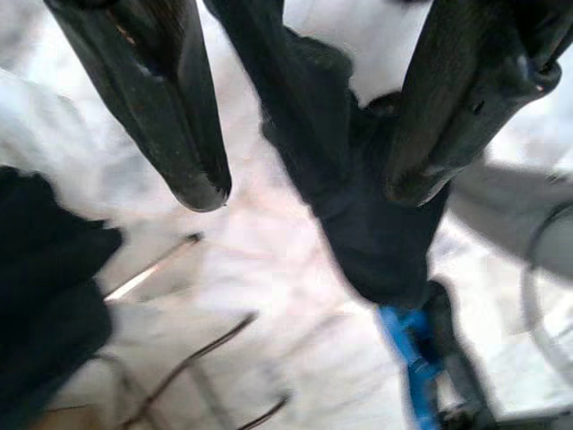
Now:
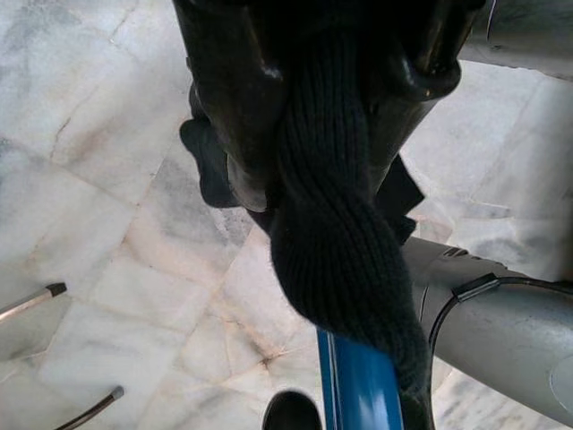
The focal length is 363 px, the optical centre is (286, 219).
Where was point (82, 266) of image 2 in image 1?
[212, 217]
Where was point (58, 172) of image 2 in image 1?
hidden
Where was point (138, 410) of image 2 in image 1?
[269, 329]
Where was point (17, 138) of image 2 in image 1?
hidden
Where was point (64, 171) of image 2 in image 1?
hidden
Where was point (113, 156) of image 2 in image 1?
[223, 121]
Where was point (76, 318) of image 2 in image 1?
[213, 259]
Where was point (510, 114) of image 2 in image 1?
out of view
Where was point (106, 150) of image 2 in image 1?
hidden
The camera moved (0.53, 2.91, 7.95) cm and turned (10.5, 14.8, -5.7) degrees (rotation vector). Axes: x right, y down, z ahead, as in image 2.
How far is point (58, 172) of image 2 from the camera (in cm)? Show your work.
Match in image 1: hidden, so can't triangulate
Depth by eye ~ 75.6 cm
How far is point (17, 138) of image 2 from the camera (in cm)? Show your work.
Match in image 1: hidden, so can't triangulate
Depth by eye ~ 72.5 cm
